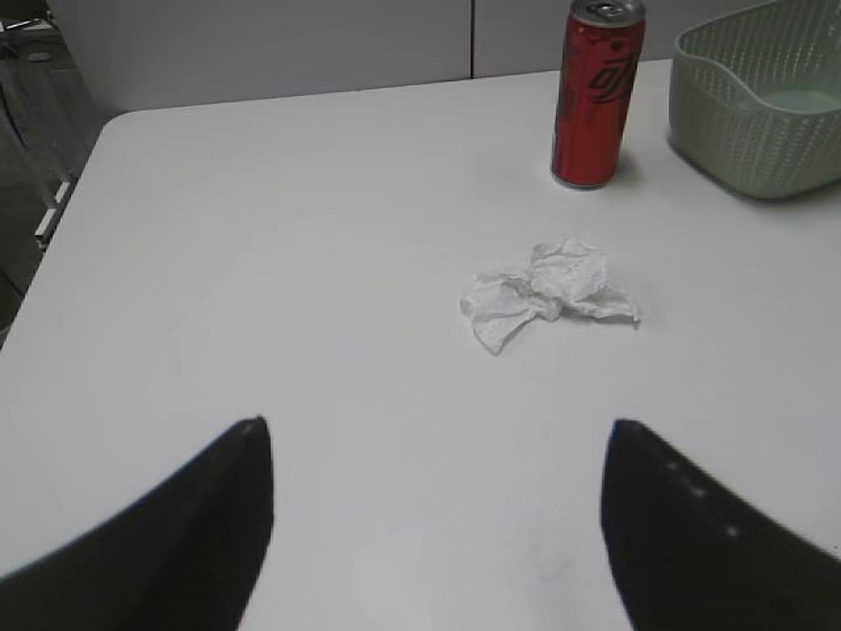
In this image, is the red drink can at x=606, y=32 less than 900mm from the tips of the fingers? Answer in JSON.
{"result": true}
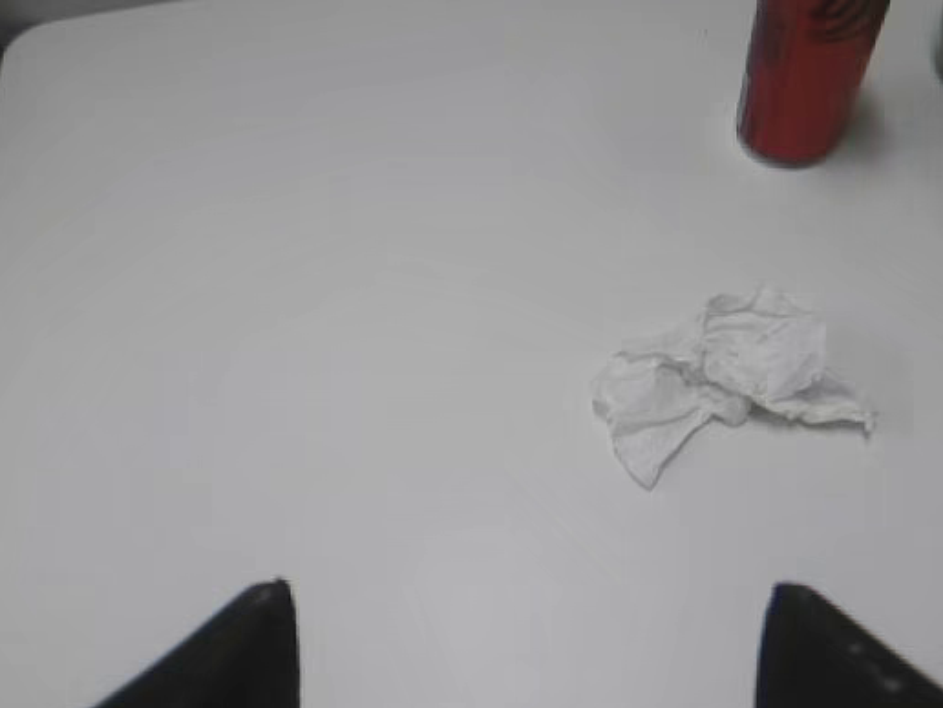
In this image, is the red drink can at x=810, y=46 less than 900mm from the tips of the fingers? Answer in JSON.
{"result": true}
